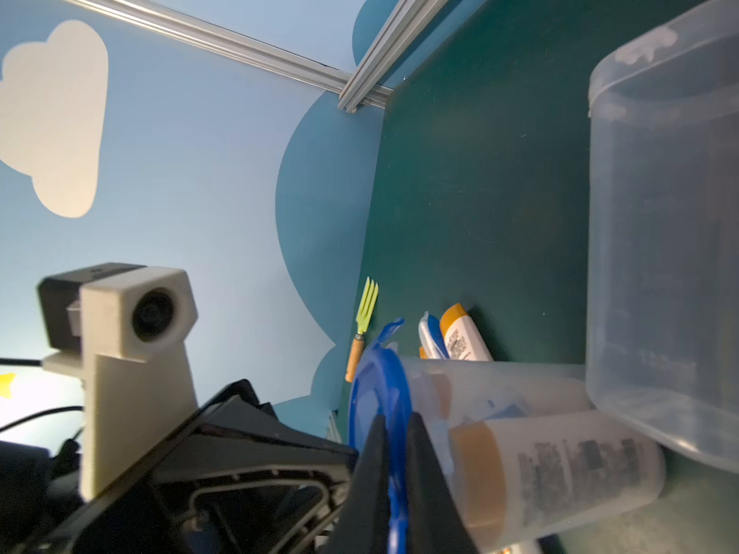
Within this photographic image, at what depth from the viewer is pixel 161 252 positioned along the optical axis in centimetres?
63.2

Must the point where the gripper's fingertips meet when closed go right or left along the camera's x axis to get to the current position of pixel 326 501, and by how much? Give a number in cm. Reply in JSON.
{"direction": "left", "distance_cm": 2.3}

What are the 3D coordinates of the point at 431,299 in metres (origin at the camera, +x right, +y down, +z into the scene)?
(0.080, 0.025, 0.392)

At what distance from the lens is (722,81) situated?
89 millimetres

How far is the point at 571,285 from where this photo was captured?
20.9 cm

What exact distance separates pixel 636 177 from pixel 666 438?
0.090 meters

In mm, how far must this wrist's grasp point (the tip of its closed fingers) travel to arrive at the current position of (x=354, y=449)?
37

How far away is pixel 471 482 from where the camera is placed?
0.114m

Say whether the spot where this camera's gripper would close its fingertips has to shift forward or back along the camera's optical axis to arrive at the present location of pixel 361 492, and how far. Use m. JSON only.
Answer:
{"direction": "back", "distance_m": 0.029}

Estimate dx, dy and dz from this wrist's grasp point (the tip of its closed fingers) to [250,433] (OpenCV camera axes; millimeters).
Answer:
(-58, 17, 44)

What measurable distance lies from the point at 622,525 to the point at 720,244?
161mm

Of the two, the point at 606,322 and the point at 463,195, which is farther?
the point at 463,195

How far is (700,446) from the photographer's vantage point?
0.319ft

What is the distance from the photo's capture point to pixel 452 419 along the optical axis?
0.401 ft

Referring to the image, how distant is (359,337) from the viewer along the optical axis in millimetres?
620

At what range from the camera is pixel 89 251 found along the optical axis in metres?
0.601

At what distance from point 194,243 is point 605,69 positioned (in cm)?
69.0

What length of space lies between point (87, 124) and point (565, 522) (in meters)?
0.786

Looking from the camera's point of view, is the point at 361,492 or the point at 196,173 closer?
the point at 361,492

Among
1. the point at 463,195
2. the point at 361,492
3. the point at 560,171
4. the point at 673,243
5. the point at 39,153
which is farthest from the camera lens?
the point at 39,153

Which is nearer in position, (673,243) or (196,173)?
(673,243)

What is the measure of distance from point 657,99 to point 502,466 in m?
0.139

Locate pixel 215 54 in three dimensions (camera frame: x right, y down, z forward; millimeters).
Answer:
(-288, -390, 581)

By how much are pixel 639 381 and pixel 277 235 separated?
653mm

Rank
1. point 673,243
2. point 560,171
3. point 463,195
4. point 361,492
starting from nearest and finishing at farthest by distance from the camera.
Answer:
point 361,492, point 673,243, point 560,171, point 463,195

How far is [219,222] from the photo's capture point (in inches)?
25.44

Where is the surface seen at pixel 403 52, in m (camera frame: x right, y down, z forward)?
(0.058, -0.348, 0.494)
